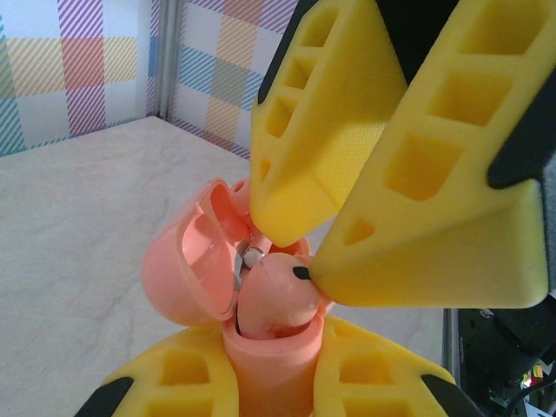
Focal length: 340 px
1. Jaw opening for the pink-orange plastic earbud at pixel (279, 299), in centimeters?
~1.7cm
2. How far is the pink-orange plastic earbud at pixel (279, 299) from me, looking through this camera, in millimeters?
~65mm
